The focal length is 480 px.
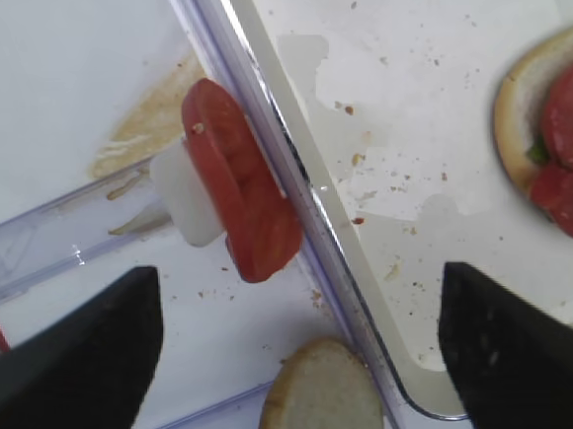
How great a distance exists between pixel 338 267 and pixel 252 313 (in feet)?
0.17

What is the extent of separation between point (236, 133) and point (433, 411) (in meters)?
0.17

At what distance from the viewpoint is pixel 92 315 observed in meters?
0.09

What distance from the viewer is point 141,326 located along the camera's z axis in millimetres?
109

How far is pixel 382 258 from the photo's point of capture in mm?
245

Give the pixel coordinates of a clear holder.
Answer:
[50,250]

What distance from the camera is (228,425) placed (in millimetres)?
278

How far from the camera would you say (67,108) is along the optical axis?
0.734 feet

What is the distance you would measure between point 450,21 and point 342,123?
0.213ft

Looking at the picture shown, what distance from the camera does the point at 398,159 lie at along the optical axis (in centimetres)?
22.9

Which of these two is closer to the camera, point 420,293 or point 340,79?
point 340,79

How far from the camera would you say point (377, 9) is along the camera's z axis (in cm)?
20.8

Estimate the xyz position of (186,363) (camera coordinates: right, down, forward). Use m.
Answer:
(-0.053, 0.079, 0.266)

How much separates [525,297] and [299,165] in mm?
137

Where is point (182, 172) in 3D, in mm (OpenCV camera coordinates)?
(-39, -16, 180)

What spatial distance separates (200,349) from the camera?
10.37 inches

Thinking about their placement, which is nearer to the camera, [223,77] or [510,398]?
[510,398]

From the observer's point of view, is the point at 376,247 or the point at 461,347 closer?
the point at 461,347
